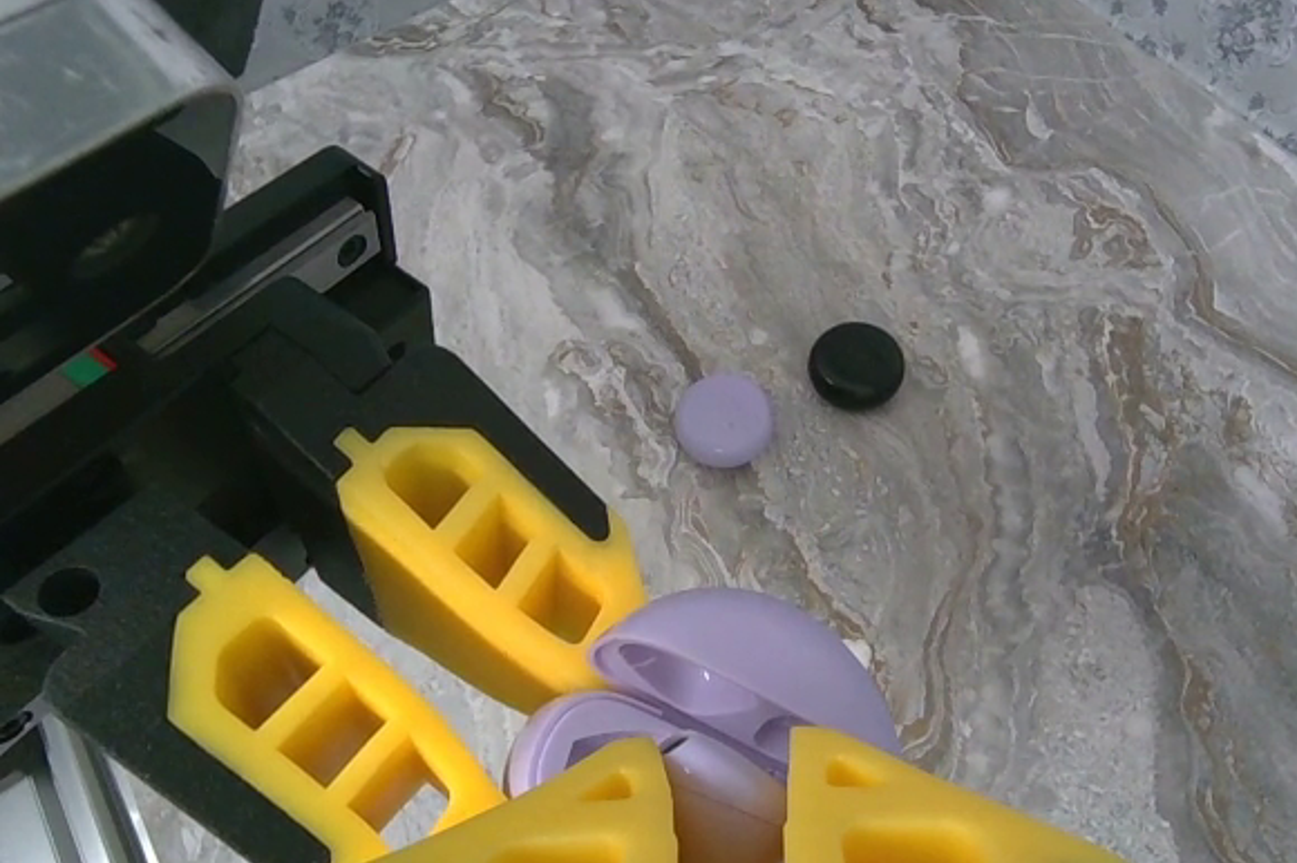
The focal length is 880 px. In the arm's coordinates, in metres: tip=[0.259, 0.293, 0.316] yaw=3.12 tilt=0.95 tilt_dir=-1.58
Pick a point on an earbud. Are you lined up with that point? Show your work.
Earbud: at (727, 810)
Going straight down, the gripper lands at: (728, 783)
Error right in the picture ≈ -0.001 m
Error up in the picture ≈ -0.004 m
Picture right, in the arm's axes = (cos(yaw), sin(yaw)) = (cos(3.12), sin(3.12)) = (-1.000, 0.022)
Picture up, in the arm's axes = (-sin(yaw), cos(yaw)) = (-0.022, -1.000)
Move = error right × picture right + error up × picture up = -0.001 × (-1.000, 0.022) + (-0.004) × (-0.022, -1.000) = (0.001, 0.004) m
Target = tip + move = (0.259, 0.293) + (0.001, 0.004) = (0.260, 0.297) m
Length of the move = √(0.001² + 0.004²) = 0.004 m
Lined up (within 0.02 m)? 0.004 < 0.02, so yes
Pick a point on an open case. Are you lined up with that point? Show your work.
Open case: at (739, 665)
Going straight down, the gripper lands at: (728, 783)
Error right in the picture ≈ 0.001 m
Error up in the picture ≈ 0.016 m
Picture right, in the arm's axes = (cos(yaw), sin(yaw)) = (cos(3.12), sin(3.12)) = (-1.000, 0.022)
Picture up, in the arm's axes = (-sin(yaw), cos(yaw)) = (-0.022, -1.000)
Move = error right × picture right + error up × picture up = 0.001 × (-1.000, 0.022) + 0.016 × (-0.022, -1.000) = (-0.001, -0.016) m
Target = tip + move = (0.259, 0.293) + (-0.001, -0.016) = (0.258, 0.277) m
Length of the move = √((-0.001)² + (-0.016)²) = 0.016 m
Lined up (within 0.02 m)? 0.016 < 0.02, so yes
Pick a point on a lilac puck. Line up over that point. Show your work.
Lilac puck: at (723, 419)
Going straight down, the gripper lands at: (728, 783)
Error right in the picture ≈ -0.003 m
Error up in the picture ≈ 0.212 m
Picture right, in the arm's axes = (cos(yaw), sin(yaw)) = (cos(3.12), sin(3.12)) = (-1.000, 0.022)
Picture up, in the arm's axes = (-sin(yaw), cos(yaw)) = (-0.022, -1.000)
Move = error right × picture right + error up × picture up = -0.003 × (-1.000, 0.022) + 0.212 × (-0.022, -1.000) = (-0.002, -0.212) m
Target = tip + move = (0.259, 0.293) + (-0.002, -0.212) = (0.257, 0.081) m
Length of the move = √((-0.002)² + (-0.212)²) = 0.212 m
Lined up already (within 0.02 m)? 0.212 ≥ 0.02, so no
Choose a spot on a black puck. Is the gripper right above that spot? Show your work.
Black puck: at (855, 365)
Going straight down, the gripper lands at: (728, 783)
Error right in the picture ≈ 0.065 m
Error up in the picture ≈ 0.240 m
Picture right, in the arm's axes = (cos(yaw), sin(yaw)) = (cos(3.12), sin(3.12)) = (-1.000, 0.022)
Picture up, in the arm's axes = (-sin(yaw), cos(yaw)) = (-0.022, -1.000)
Move = error right × picture right + error up × picture up = 0.065 × (-1.000, 0.022) + 0.240 × (-0.022, -1.000) = (-0.070, -0.239) m
Target = tip + move = (0.259, 0.293) + (-0.070, -0.239) = (0.189, 0.054) m
Length of the move = √((-0.070)² + (-0.239)²) = 0.249 m
Lined up (within 0.02 m)? 0.249 ≥ 0.02, so no
